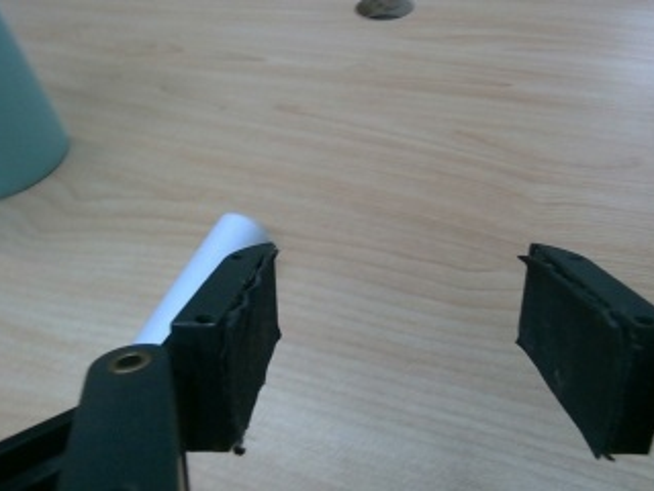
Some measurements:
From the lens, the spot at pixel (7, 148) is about 25 cm away.
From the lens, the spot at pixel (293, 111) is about 29 cm away.
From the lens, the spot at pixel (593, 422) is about 7 cm away.
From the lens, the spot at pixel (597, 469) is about 14 cm away.
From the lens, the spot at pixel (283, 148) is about 26 cm away.
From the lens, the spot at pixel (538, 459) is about 14 cm away.
